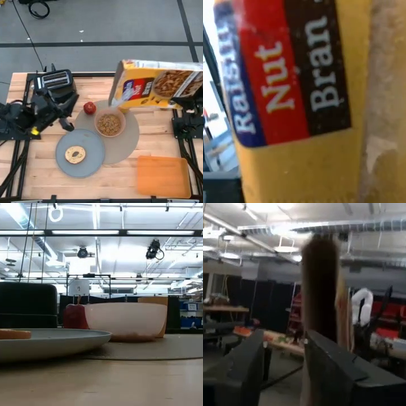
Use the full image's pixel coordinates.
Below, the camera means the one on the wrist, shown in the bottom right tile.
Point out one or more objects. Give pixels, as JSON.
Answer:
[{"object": "blurred brown column", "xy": [322, 291]}]

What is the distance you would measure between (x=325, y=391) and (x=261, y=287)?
16.072 feet

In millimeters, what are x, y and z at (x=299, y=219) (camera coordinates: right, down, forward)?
(-116, -1678, 4118)

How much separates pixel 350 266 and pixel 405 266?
108.6cm

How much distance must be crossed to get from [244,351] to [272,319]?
457.8 centimetres

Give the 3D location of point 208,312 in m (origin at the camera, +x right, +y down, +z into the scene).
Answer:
(-1.714, 0.148, 3.452)

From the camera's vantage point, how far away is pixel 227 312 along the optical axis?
3.735 meters

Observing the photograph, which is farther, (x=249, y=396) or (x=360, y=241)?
(x=360, y=241)

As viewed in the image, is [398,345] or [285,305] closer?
[398,345]

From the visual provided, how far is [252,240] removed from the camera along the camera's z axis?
4341 millimetres

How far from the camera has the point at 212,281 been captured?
5056 millimetres

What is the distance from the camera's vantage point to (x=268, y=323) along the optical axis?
14.918 feet

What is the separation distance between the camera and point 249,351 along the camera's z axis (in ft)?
0.250

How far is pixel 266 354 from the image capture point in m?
3.001

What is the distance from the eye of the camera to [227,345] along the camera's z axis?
293.2cm

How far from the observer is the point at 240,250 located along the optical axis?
5.250 meters

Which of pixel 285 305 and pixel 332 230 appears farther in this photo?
pixel 285 305

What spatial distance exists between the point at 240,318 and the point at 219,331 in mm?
484
